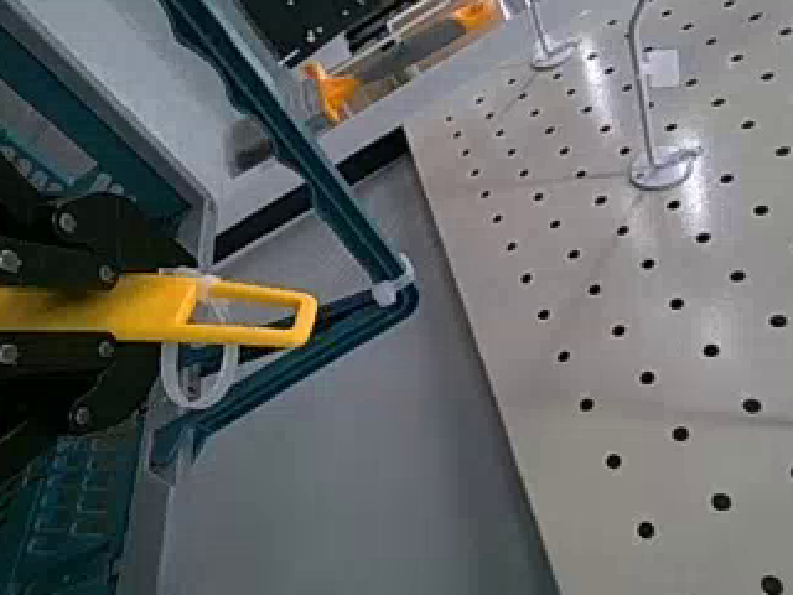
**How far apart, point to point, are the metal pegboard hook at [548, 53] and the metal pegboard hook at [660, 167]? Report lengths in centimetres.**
18 cm

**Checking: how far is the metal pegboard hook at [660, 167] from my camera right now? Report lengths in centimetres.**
Roughly 30 cm.

